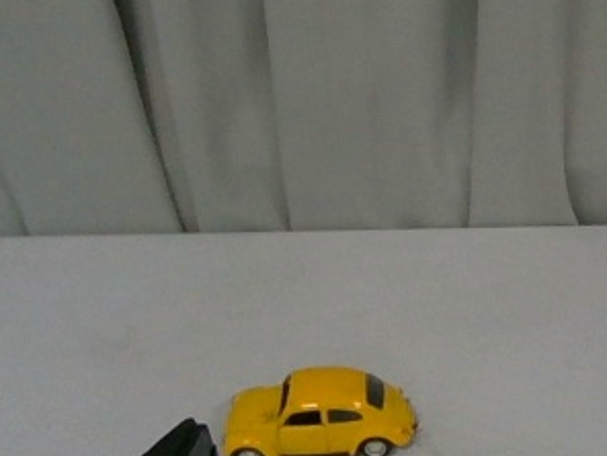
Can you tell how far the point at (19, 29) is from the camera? Approximately 548 millimeters.
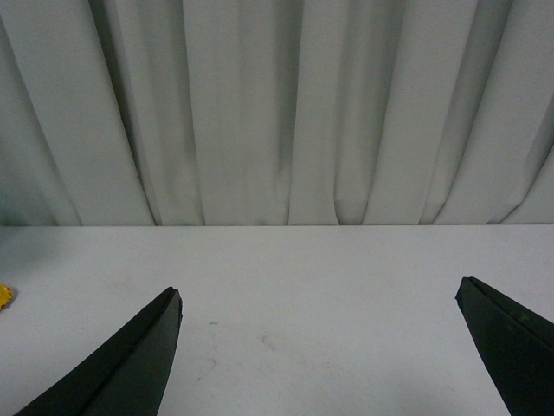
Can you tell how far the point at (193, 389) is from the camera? Approximately 347 millimeters.
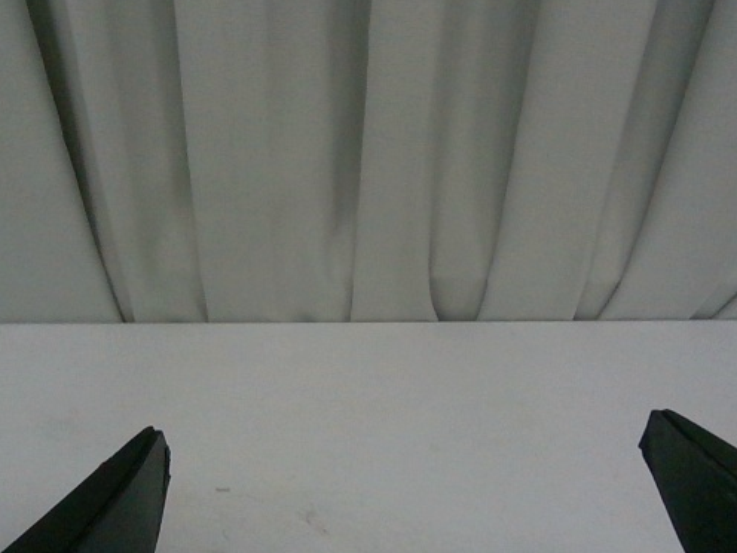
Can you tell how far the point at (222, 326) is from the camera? Approximately 595 millimeters.
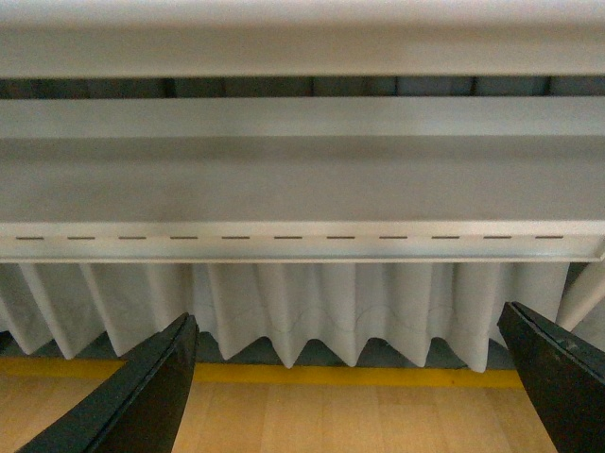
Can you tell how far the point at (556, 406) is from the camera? Approximately 81 millimeters.
